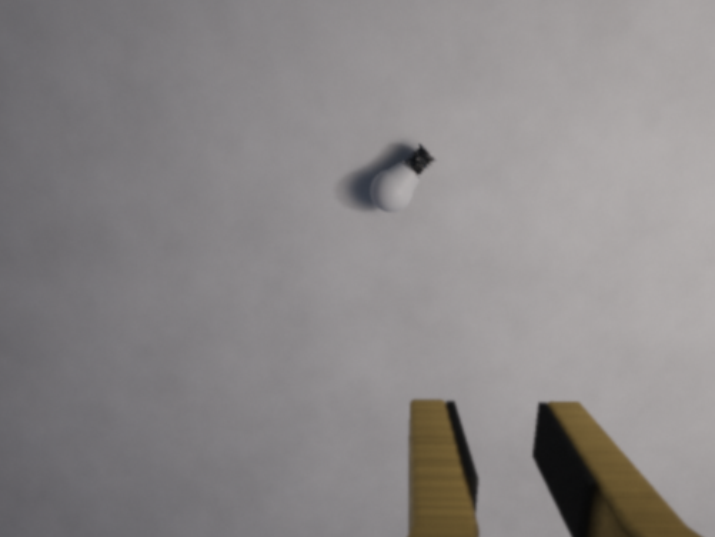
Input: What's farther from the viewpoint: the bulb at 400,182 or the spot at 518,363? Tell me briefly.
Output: The spot at 518,363 is deeper.
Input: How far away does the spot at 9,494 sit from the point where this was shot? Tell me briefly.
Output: Around 17.1 in.
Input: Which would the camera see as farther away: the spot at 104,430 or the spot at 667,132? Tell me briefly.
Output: Looks like the spot at 104,430.
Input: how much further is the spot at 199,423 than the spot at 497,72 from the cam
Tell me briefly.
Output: My estimate is 2.8 in.
